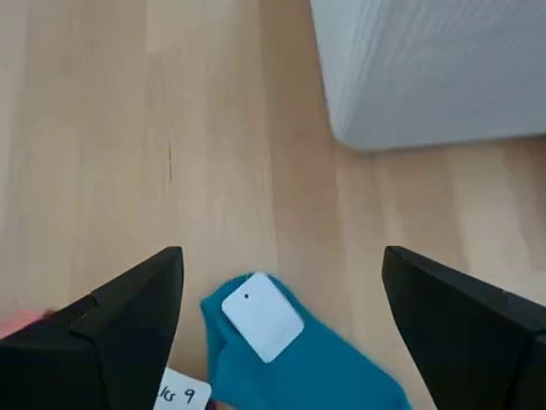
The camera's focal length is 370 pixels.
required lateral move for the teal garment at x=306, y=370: right
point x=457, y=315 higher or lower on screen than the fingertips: lower
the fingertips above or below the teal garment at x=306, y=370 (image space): above
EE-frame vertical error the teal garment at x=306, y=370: down by 13.1 centimetres
